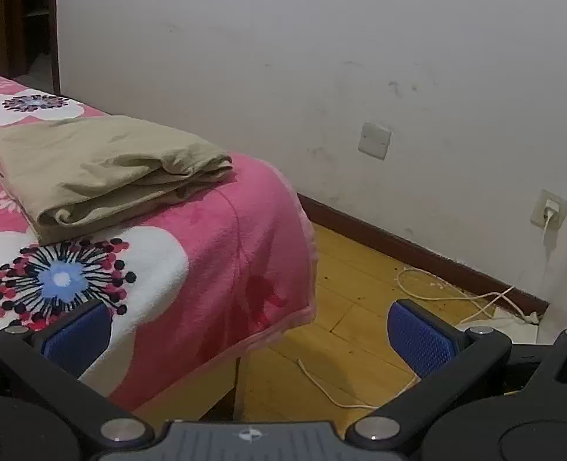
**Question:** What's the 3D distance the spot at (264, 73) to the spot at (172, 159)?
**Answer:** The real-world distance between the spot at (264, 73) and the spot at (172, 159) is approximately 932 millimeters.

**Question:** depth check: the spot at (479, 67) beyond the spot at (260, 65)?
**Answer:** no

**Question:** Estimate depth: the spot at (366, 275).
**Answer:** The distance between the lens and the spot at (366, 275) is 1191 millimeters.

